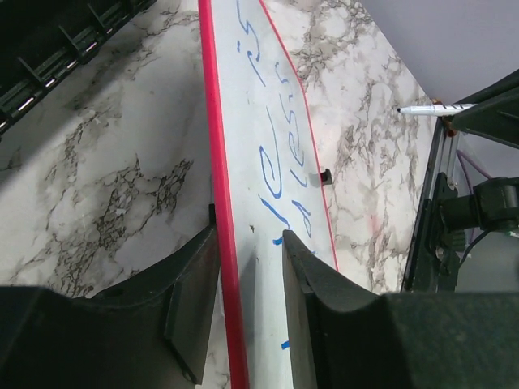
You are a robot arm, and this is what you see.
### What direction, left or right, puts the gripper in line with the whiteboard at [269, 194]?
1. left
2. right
2. right

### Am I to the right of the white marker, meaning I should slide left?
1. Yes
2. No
2. No

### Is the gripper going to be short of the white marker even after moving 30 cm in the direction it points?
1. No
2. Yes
1. No

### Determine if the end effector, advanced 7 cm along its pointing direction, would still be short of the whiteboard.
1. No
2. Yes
1. No

